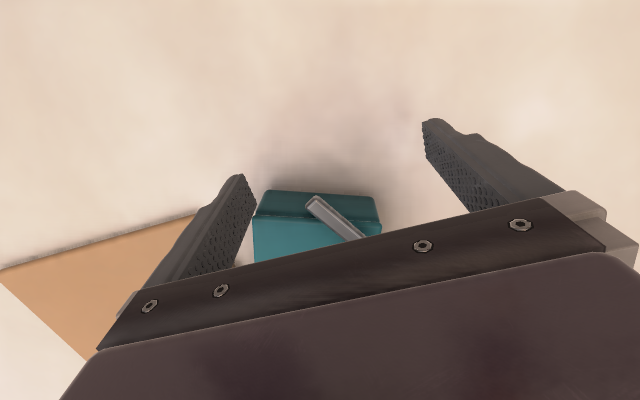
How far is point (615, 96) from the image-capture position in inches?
7.88

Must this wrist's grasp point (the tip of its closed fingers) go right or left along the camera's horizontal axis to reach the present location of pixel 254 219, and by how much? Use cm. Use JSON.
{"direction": "left", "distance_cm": 5.3}

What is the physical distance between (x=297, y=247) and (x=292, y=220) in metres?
0.02

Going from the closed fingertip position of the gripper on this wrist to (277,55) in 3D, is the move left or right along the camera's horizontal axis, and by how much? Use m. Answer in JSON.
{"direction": "left", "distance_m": 0.036}

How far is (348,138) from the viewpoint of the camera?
0.22m

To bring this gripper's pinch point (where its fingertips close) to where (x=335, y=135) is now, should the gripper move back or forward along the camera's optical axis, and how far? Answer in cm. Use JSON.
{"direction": "forward", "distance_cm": 3.5}

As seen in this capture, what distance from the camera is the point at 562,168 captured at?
225 millimetres

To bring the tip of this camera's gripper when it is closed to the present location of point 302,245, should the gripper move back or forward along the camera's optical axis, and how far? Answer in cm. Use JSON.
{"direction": "forward", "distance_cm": 2.6}

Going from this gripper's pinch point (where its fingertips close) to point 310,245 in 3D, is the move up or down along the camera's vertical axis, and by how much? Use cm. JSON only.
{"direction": "down", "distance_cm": 5.3}

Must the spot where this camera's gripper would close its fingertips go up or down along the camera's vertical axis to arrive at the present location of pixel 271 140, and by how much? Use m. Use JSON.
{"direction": "up", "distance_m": 0.024}

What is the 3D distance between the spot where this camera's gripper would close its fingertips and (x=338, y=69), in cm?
6.8

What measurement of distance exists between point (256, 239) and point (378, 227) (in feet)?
0.28

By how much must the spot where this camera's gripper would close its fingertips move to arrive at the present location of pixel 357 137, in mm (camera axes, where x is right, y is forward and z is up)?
(20, 35, 25)

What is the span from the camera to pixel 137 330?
2.82 inches

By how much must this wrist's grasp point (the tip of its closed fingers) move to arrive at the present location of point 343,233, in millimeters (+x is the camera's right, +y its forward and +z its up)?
(7, 7, -43)

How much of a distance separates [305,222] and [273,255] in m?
0.04

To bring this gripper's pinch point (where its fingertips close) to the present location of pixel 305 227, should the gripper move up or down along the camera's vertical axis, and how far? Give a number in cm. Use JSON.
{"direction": "down", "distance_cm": 4.0}

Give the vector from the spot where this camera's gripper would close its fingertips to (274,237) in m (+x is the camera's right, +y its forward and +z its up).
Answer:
(-0.040, 0.023, -0.047)

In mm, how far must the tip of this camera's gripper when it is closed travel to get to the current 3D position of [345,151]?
45

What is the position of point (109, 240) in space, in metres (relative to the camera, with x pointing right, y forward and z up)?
(-0.186, 0.263, -0.036)
